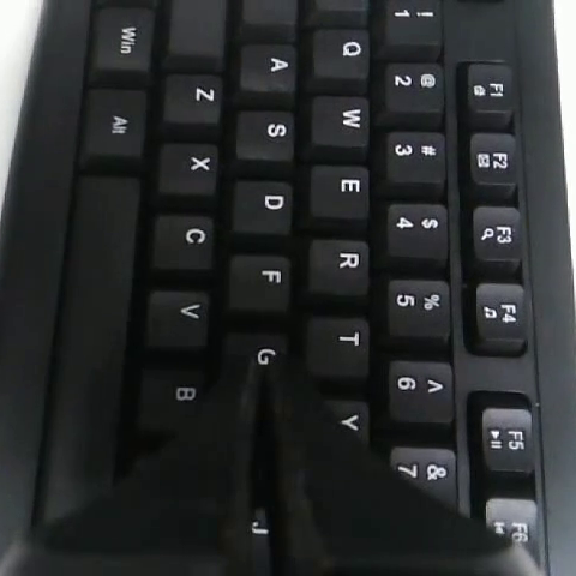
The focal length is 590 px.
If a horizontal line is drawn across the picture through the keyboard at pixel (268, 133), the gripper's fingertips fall below it.
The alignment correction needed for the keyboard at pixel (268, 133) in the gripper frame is 0.2 cm right and 5.2 cm up.
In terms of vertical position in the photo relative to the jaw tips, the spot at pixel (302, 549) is further down.
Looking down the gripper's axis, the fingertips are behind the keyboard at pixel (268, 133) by 5.3 cm.
